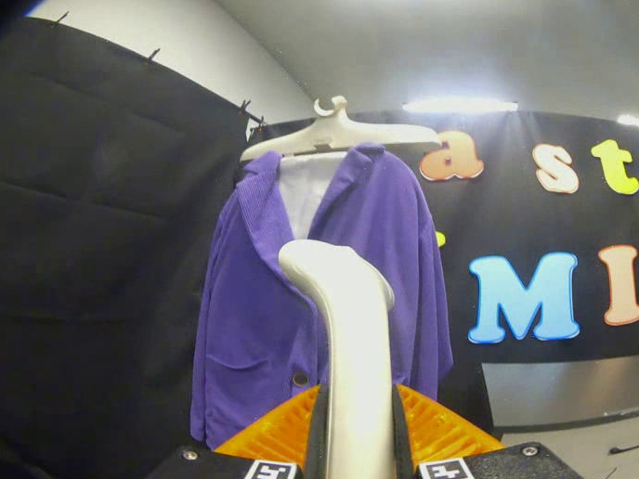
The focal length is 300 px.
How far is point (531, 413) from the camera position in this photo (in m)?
0.273

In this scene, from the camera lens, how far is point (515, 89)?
201.4 cm

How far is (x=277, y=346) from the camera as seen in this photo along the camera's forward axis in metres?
0.395

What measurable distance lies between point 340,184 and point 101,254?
73.0cm

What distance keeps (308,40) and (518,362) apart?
2732 mm

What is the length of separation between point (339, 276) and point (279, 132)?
127.6 centimetres

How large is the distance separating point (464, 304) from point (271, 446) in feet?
2.831

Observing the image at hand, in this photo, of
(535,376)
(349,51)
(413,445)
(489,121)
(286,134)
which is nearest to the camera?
(413,445)

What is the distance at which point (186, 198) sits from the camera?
102.0 cm

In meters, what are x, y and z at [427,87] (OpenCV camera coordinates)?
(0.955, -1.662, 2.400)

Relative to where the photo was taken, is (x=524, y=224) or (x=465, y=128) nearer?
(x=524, y=224)

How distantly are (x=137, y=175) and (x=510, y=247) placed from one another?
1.199 meters

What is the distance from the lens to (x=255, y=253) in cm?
42.5

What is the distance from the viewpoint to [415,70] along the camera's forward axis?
2.189 m

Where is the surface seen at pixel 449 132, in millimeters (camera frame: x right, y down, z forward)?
(475, -476, 1014)

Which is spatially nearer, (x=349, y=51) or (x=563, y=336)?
(x=563, y=336)

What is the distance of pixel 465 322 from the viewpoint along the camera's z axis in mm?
784

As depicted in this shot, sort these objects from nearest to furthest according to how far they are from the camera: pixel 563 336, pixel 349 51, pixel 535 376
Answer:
pixel 535 376 < pixel 563 336 < pixel 349 51

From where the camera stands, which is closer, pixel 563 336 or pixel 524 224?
pixel 563 336

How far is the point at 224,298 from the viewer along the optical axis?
44.4cm

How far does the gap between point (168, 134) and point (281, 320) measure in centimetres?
94.8

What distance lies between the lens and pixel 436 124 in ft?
3.433

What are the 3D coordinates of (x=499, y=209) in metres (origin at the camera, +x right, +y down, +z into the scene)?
(0.569, -0.119, 0.849)
